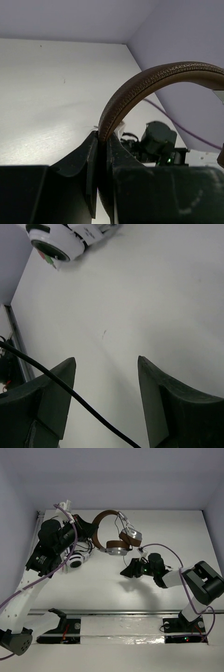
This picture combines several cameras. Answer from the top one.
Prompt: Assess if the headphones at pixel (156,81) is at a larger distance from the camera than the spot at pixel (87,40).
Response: No.

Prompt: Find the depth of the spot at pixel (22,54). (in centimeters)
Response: 60.3 centimeters.

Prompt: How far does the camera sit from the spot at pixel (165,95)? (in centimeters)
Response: 89.3 centimeters.

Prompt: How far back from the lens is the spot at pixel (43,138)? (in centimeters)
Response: 50.9 centimeters.

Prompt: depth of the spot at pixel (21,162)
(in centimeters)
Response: 45.0 centimeters.

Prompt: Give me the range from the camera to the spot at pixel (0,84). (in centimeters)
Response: 51.6 centimeters.

